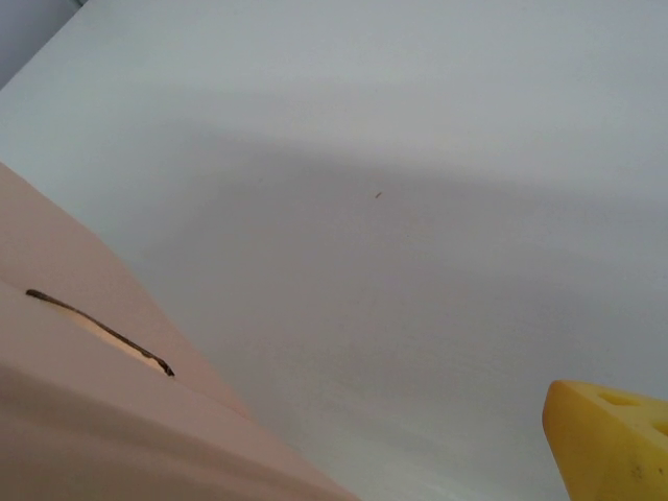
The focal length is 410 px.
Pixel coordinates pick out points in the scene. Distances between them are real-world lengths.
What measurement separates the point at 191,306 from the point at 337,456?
12.8 centimetres

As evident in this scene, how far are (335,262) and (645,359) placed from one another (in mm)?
152

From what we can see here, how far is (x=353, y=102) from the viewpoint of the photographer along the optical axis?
30.5cm

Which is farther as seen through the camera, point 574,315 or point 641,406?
point 574,315

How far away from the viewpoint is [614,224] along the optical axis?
0.20 meters

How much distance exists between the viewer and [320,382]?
0.20 metres

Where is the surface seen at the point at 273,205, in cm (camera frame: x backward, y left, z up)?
(-27.6, 4.2, 3.0)

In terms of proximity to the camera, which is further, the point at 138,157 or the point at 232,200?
the point at 138,157

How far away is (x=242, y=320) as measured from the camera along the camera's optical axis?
0.24 metres

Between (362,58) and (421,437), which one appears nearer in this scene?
(421,437)

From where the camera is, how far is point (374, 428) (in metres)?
0.19

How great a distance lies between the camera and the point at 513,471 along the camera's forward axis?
163 millimetres

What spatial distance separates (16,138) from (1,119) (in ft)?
0.22

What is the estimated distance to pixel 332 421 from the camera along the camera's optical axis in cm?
19.3

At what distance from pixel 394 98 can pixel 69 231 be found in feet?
0.90

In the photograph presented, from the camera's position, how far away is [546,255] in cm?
20.4

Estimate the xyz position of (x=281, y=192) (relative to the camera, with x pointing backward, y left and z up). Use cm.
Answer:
(-28.0, 3.8, 3.9)

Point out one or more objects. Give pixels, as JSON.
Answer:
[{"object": "thin dark slit", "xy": [99, 329]}]
